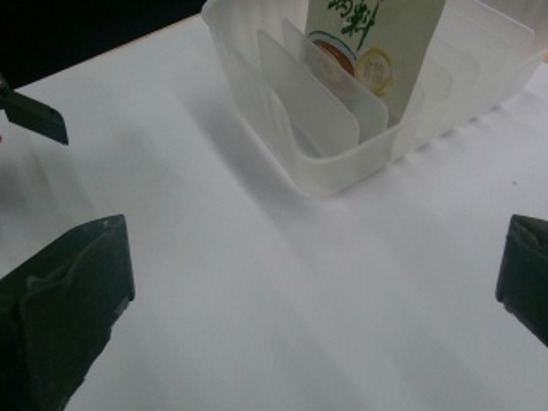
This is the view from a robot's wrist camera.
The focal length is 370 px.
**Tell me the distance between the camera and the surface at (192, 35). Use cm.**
About 39.9 cm

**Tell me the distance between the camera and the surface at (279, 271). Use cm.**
About 23.9 cm

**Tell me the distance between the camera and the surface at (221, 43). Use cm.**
About 24.6 cm

